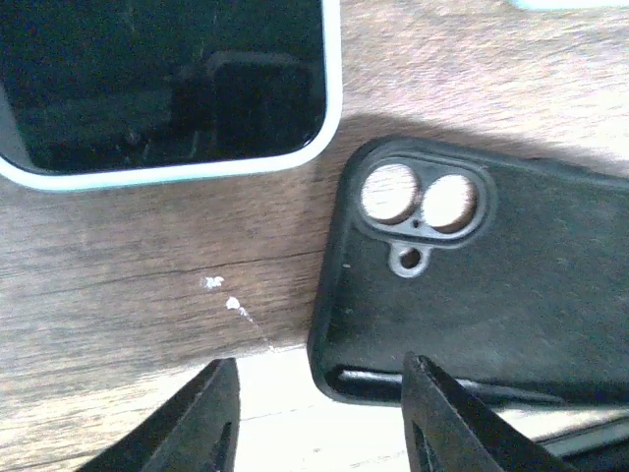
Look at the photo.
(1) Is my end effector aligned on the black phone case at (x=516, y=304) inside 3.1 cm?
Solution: No
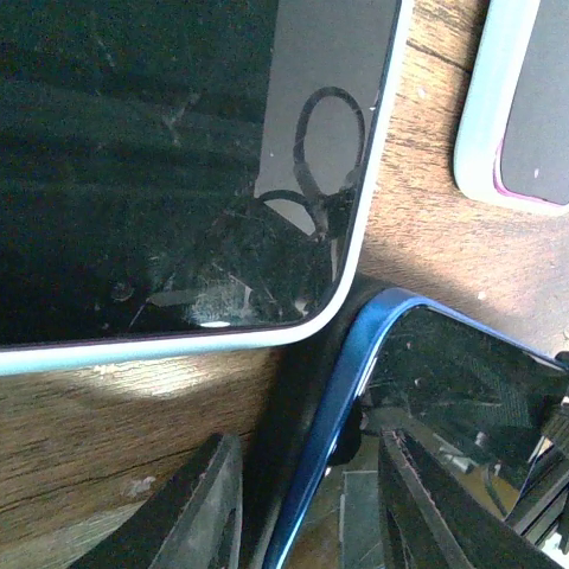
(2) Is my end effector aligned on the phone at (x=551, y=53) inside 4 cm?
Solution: No
